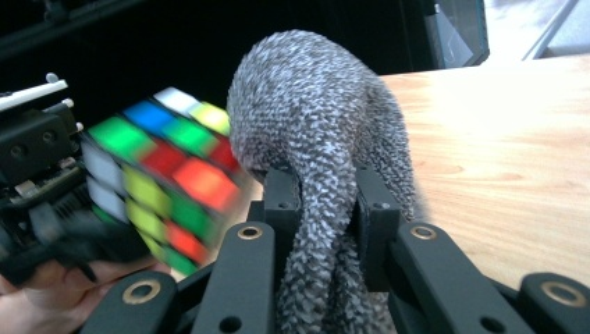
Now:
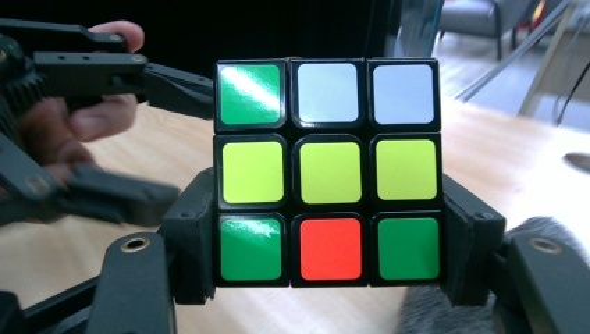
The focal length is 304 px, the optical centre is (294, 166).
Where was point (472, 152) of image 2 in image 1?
[531, 115]
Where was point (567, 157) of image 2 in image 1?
out of view
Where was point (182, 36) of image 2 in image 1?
hidden
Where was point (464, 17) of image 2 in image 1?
out of view
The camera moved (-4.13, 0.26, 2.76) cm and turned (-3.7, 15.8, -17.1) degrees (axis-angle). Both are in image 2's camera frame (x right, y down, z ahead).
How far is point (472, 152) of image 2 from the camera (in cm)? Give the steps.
Match in image 1: (531, 115)
Lens distortion: small
Without the rotation = (531, 115) rotated by (3.7, -15.8, 17.1) degrees = (426, 155)
Shift in x = 426 - 472 = -46 px
Pixels from centre = 426 - 294 = 132 px
Depth = (focal length · move right - pixels from centre · move ahead) / shift = (304 · (-4.13) - 132 · 2.76) / (-46) = (-1255.52 - 364.32) / (-46) = -1619.84 / (-46) = 35.2 cm
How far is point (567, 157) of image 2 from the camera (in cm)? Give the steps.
Match in image 1: out of view, so can't triangulate
Depth ≈ 34.4 cm
